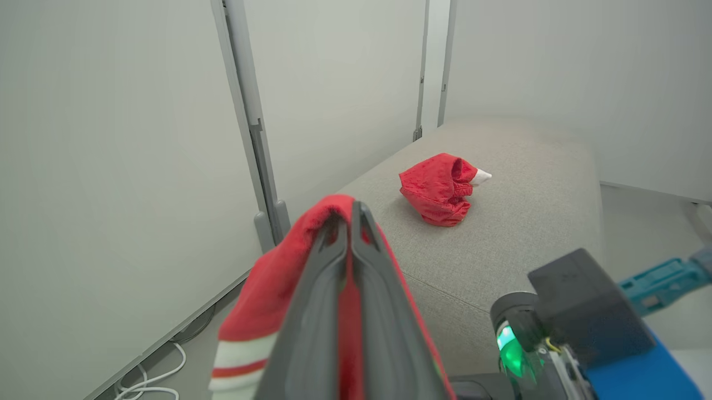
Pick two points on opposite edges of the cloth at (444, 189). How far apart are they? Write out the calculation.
Physical size: about 12.4 cm
Edge pixels: (411, 167), (470, 206)
Size in pixels = sqrt((470 - 411)^2 + (206 - 167)^2) = 71 px
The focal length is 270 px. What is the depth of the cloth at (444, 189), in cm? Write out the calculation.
Depth = focal length * physical size / size in pixels = 270 * 12.4 / 71 = 47.2 cm
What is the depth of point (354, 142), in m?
1.10
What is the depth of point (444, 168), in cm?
45.0
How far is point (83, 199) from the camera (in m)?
0.45
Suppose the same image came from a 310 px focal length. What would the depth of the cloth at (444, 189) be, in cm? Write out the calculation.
Depth = focal length * physical size / size in pixels = 310 * 12.4 / 71 = 54.1 cm
